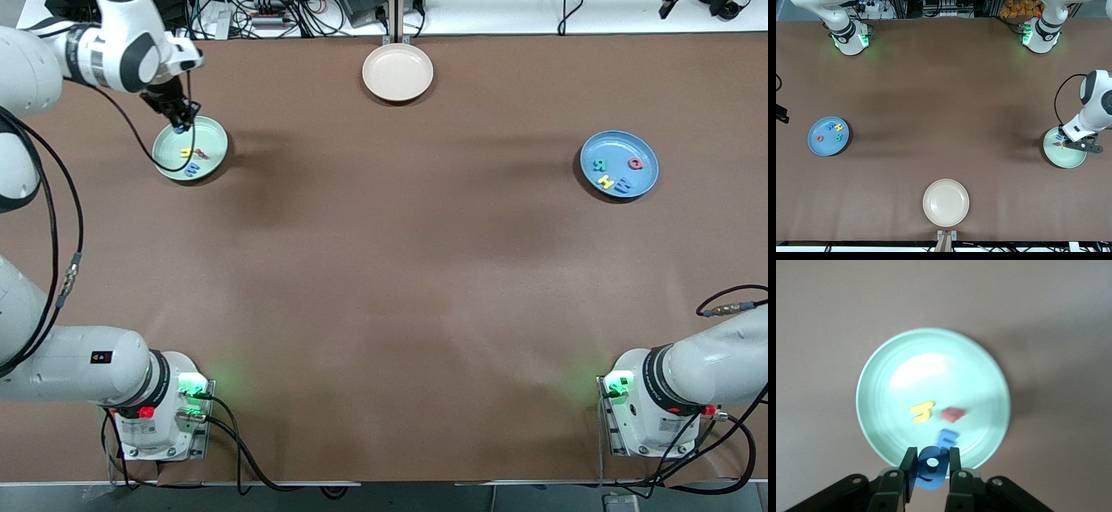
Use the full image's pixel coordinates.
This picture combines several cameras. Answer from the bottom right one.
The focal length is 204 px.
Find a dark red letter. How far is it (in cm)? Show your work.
Pixel: (953, 414)
Opposite edges: (941, 413), (961, 416)
Apparent size = sqrt((961 - 941)^2 + (416 - 413)^2) = 20 px
Actual size: about 2.8 cm
Distance = focal length * actual size / apparent size = 204 * 2.8 / 20 = 28.6 cm
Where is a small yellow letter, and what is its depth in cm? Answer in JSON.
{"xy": [922, 409], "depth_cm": 28.1}
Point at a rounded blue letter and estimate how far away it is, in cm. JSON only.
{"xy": [931, 469], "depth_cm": 15.0}
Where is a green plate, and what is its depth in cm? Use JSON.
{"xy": [881, 365], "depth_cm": 27.0}
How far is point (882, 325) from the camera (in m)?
0.273
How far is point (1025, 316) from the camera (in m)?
0.245
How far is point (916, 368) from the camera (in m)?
0.272
